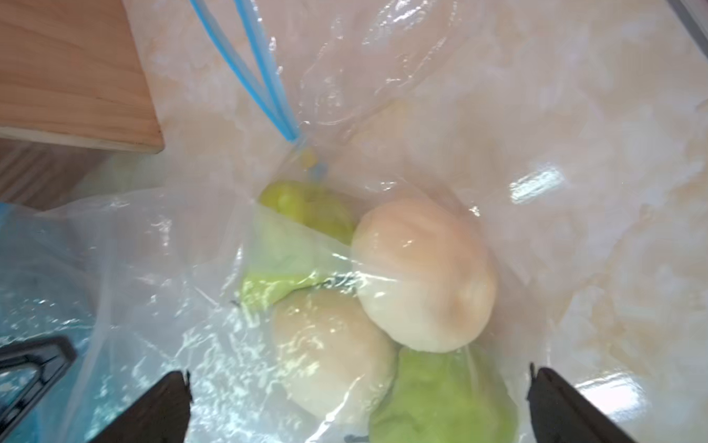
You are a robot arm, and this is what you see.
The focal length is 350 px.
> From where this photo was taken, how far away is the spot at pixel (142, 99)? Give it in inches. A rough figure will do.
12 in.
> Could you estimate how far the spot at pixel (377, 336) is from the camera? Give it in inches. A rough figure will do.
8 in.
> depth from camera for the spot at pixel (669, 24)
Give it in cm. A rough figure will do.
19 cm.
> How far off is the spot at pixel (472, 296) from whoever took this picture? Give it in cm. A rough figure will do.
18 cm.
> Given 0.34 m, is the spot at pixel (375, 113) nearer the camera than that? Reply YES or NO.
YES.
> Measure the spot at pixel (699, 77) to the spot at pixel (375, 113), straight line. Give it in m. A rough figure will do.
0.19 m.
